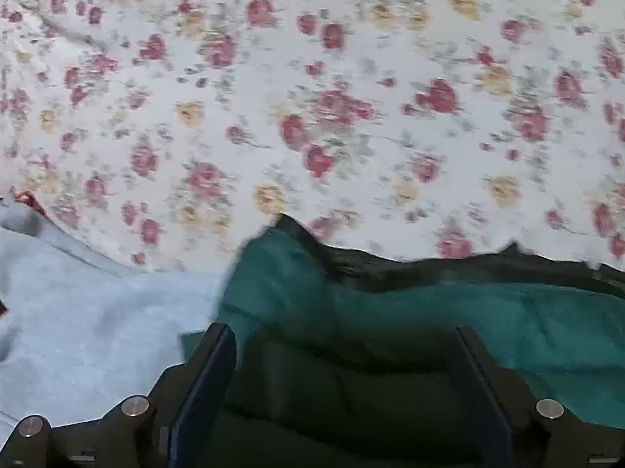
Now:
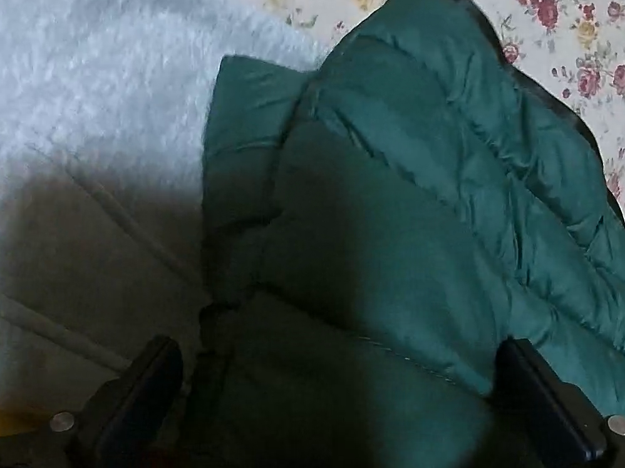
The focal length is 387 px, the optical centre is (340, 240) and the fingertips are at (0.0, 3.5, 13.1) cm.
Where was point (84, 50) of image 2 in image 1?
[113, 355]
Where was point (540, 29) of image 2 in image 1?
[445, 120]
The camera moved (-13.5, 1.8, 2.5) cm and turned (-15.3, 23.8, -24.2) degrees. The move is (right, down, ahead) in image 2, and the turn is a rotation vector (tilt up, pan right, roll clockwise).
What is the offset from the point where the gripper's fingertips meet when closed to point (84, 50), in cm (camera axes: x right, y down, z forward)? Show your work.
In image 1: (113, 355)
Lens distortion: too large to triangulate
Depth ≈ 11.2 cm
Right of the camera ≈ -9.9 cm
Down from the camera ≈ -7.4 cm
Offset = (right, down, depth) − fingertips = (-9.9, -7.4, 11.2) − (0.0, 3.5, 13.1) = (-9.9, -10.9, -1.9) cm
Would the fingertips close on that exact spot? no
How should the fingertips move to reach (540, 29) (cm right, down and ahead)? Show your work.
In image 1: (445, 120)
Lens distortion: too large to triangulate
Depth ≈ 22.9 cm
Right of the camera ≈ 14.9 cm
Down from the camera ≈ -15.7 cm
Offset = (right, down, depth) − fingertips = (14.9, -15.7, 22.9) − (0.0, 3.5, 13.1) = (14.9, -19.2, 9.8) cm
Would the fingertips close on that exact spot? no
